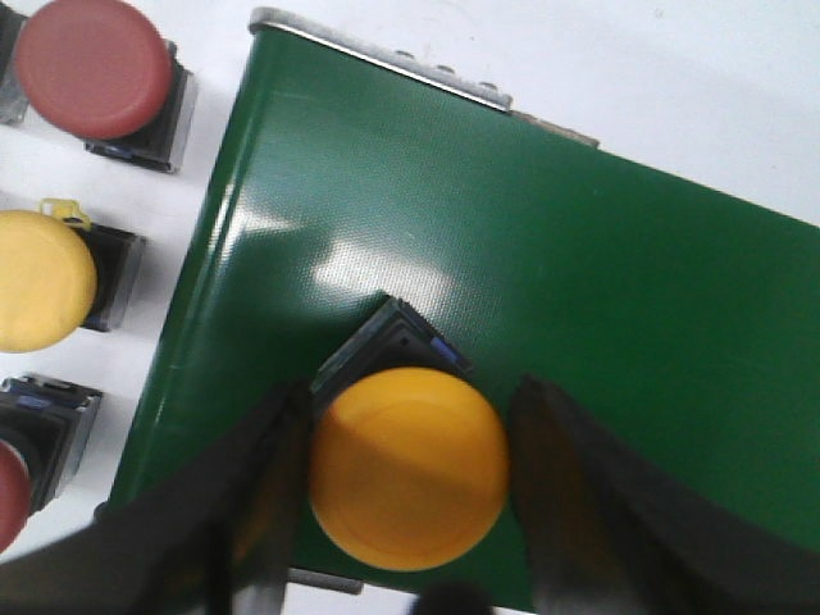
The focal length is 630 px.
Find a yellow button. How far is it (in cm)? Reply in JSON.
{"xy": [408, 455], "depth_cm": 12.0}
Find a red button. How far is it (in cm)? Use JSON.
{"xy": [92, 60], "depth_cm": 16.8}
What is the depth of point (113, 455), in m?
0.241
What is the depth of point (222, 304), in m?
0.181
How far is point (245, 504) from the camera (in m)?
0.082
